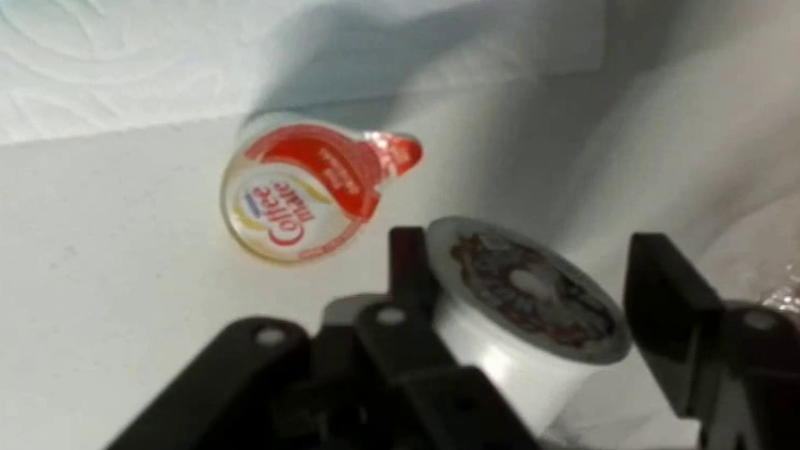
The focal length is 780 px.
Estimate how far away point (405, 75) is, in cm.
19.4
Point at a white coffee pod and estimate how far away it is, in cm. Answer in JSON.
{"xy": [538, 300], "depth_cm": 16.0}
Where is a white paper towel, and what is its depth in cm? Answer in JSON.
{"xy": [142, 65], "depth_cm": 18.3}
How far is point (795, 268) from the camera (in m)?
0.230
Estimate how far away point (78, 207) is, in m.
0.192
